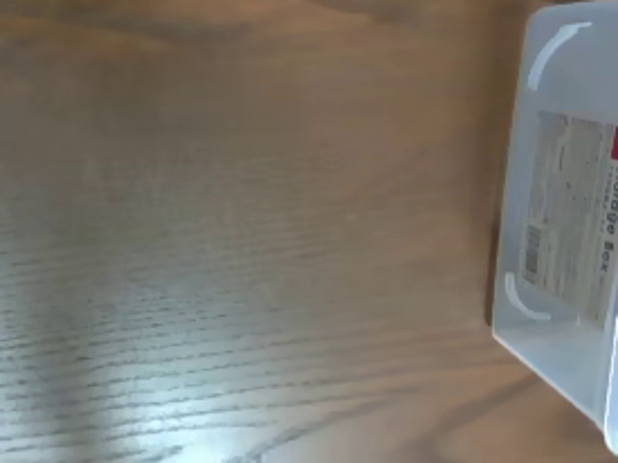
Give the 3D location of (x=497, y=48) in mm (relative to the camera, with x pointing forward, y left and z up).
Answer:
(345, -83, 81)

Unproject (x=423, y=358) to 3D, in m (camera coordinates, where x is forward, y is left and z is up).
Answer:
(0.378, -0.056, -0.065)

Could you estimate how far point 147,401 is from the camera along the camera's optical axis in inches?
12.85

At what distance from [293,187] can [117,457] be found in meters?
0.149

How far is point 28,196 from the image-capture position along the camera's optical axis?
282 millimetres

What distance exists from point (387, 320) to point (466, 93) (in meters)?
0.112

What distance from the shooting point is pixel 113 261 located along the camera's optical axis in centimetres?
30.3

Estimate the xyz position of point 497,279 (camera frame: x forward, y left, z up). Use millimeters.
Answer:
(378, -92, -24)

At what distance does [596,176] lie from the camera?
30.1 cm

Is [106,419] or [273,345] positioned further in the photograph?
[273,345]

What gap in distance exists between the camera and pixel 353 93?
1.064ft

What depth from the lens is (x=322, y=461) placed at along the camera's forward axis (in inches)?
14.68

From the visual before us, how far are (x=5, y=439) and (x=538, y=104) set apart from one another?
0.923ft

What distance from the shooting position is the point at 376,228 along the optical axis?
0.347 m

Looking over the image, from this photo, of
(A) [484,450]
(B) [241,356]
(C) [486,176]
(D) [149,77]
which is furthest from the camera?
(A) [484,450]

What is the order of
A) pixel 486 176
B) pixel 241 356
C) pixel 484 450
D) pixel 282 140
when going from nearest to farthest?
pixel 282 140 → pixel 241 356 → pixel 486 176 → pixel 484 450

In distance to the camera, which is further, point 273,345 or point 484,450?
point 484,450

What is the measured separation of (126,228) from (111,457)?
0.111 meters

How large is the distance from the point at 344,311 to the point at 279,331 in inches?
1.31

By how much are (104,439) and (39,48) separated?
17.4 centimetres

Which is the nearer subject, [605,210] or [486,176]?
[605,210]

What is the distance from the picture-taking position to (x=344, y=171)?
0.333 meters

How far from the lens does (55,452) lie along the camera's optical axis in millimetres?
316
